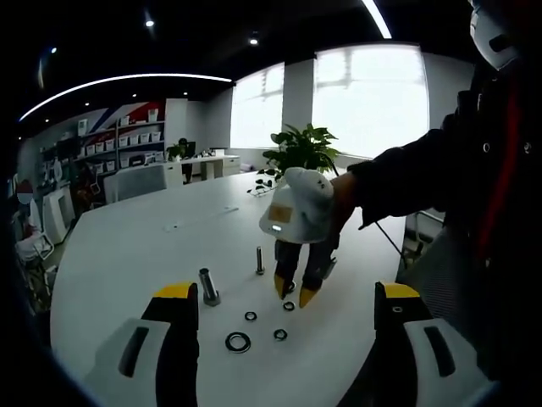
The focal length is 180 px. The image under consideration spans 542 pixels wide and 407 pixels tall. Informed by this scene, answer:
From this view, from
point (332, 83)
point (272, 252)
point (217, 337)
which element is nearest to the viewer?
point (217, 337)

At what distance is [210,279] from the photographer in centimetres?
24.3

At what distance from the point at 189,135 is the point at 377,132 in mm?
5049

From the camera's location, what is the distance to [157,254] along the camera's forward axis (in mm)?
356

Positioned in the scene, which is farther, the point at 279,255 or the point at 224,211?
the point at 224,211

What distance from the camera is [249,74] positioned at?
3.300 metres

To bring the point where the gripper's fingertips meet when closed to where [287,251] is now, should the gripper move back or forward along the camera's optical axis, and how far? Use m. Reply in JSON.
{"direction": "forward", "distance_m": 0.131}

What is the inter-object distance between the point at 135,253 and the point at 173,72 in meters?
4.441

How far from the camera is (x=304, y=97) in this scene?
2.561 metres

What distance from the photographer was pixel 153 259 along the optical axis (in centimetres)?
33.5

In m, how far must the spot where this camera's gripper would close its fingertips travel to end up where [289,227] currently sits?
0.065

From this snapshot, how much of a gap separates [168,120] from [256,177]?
185.49 inches

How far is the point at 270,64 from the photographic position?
2.859 metres

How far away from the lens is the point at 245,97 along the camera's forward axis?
3597 mm

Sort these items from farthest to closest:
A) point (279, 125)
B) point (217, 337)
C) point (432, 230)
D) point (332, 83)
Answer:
point (279, 125), point (332, 83), point (432, 230), point (217, 337)

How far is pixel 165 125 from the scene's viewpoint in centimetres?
391.1

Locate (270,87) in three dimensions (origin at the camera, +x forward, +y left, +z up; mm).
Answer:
(3059, 233, 2437)

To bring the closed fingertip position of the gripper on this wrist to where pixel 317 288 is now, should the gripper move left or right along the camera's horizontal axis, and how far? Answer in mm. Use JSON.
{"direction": "right", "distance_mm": 45}

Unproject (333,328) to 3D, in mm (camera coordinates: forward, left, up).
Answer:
(218, -77, -183)

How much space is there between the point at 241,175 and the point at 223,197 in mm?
555

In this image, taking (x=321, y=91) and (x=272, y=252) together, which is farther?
(x=321, y=91)

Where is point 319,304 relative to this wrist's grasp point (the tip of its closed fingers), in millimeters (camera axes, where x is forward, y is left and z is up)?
(151, -60, -105)

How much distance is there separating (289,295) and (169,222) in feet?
1.569

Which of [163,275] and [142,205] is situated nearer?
[163,275]

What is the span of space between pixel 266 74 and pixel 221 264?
4000mm

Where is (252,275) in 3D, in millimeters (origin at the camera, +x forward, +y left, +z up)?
(332, 58, -134)

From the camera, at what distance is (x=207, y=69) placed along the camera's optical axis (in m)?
3.118
